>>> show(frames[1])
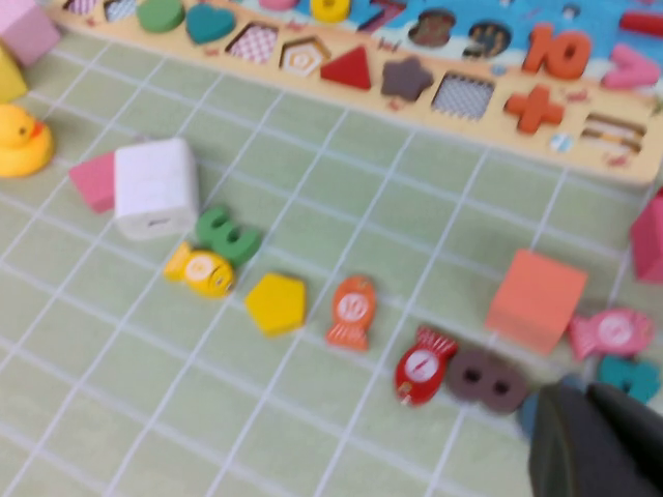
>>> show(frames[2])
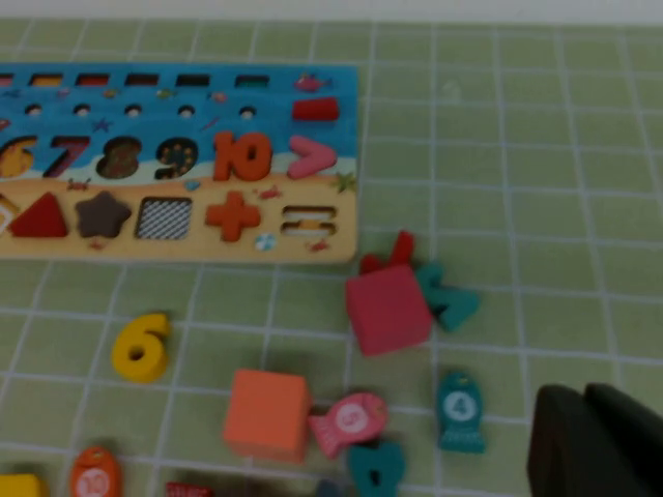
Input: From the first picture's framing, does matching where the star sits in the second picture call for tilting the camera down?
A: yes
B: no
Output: B: no
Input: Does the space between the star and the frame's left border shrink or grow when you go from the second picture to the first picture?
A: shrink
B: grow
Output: B: grow
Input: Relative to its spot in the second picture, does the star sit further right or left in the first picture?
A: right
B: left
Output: A: right
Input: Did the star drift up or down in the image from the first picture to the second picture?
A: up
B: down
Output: B: down
